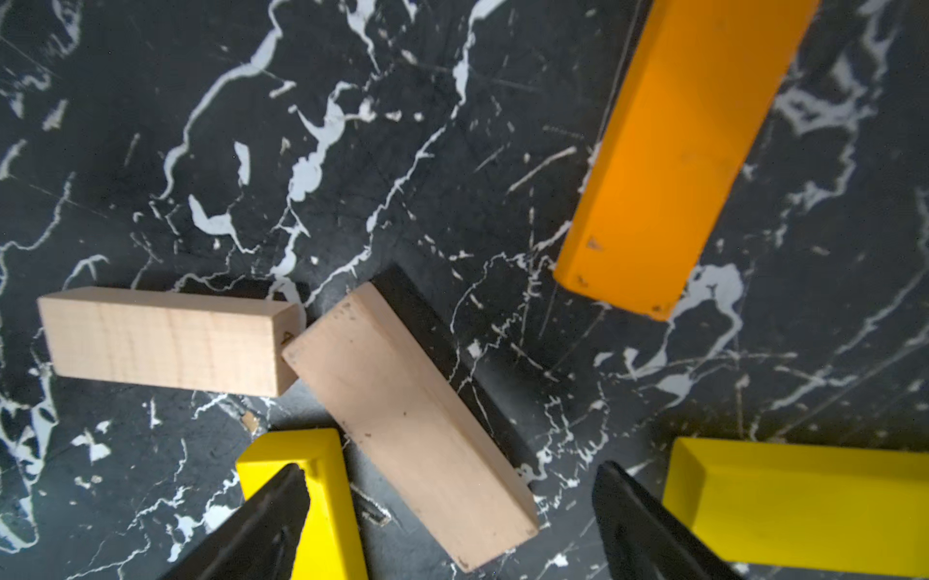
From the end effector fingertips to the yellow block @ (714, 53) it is 116 millimeters.
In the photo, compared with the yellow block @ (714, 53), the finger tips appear lower.
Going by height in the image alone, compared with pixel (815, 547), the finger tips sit higher.
